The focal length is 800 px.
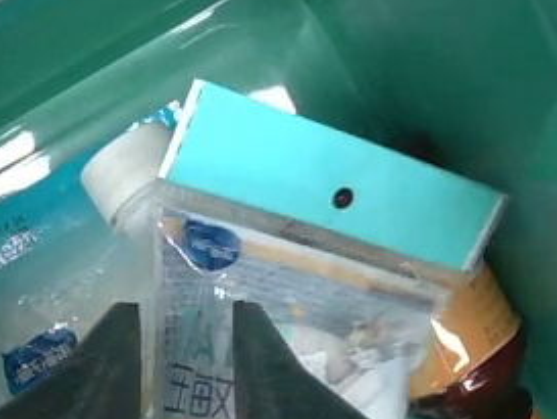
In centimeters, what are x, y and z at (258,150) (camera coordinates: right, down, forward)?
(-0.5, -1.3, 17.3)

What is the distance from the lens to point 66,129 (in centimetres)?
23.2

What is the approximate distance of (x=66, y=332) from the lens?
229 mm

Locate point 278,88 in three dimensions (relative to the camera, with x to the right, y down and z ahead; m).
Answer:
(0.000, -0.036, 0.241)

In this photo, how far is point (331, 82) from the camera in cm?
24.2

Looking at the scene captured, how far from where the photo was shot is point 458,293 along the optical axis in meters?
0.21

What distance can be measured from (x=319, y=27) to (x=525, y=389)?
121mm

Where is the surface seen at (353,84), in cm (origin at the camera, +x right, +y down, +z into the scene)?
(2.2, -3.7, 24.2)

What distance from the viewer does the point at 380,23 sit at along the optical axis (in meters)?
0.20

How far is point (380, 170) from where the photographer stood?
18.1cm

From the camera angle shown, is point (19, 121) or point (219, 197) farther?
point (19, 121)

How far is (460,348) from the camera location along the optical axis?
208 millimetres

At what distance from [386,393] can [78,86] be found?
123 mm

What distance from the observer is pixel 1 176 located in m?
0.23

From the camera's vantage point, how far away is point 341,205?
0.18 meters

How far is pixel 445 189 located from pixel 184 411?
3.03 inches

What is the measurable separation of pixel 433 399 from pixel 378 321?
3.6 cm

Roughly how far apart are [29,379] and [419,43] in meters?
0.14

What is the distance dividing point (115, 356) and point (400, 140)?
0.461 feet
